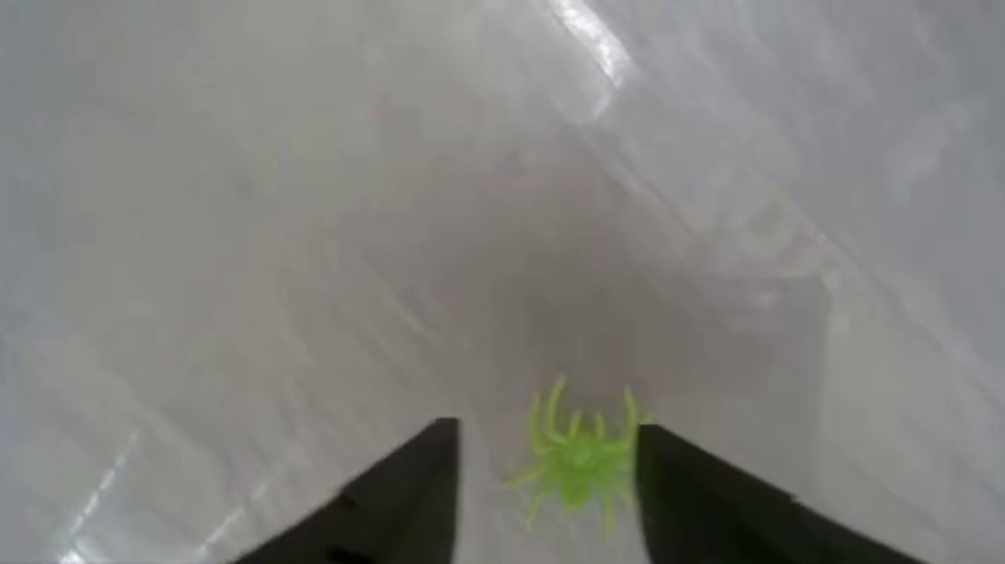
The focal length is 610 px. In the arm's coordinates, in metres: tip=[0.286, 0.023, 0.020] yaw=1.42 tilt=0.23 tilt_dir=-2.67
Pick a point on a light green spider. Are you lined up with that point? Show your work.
Light green spider: pixel (579, 461)
Going straight down, the gripper lands at: (560, 429)
Gap right in the image ≈ 0.004 m
Gap up in the image ≈ -0.005 m
Image right, in the arm's axes = (cos(yaw), sin(yaw)) = (cos(1.42), sin(1.42)) = (0.150, 0.989)
Image up, in the arm's axes = (-sin(yaw), cos(yaw)) = (-0.989, 0.150)
Move = gap right × image right + gap up × image up = 0.004 × (0.150, 0.989) + (-0.005) × (-0.989, 0.150) = (0.006, 0.003) m
New position = tip + move = (0.286, 0.023) + (0.006, 0.003) = (0.292, 0.026) m
Length of the move = √(0.006² + 0.003²) = 0.007 m
Lined up (within 0.02 m)? 0.007 < 0.02, so yes
